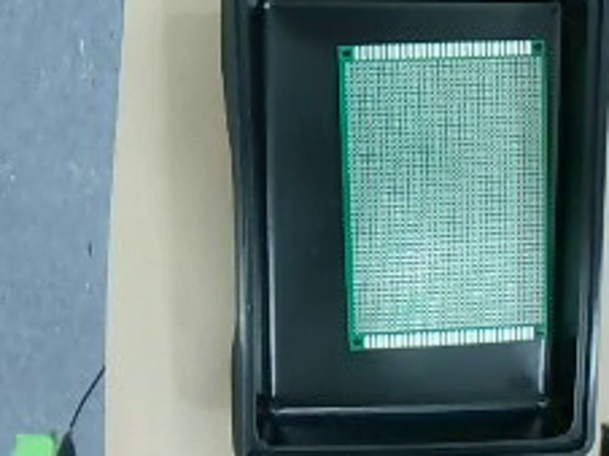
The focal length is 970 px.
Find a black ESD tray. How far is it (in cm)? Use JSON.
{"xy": [319, 403], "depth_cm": 38.1}
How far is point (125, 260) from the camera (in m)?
0.373
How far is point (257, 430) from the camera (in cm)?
35.5
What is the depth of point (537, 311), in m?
0.378
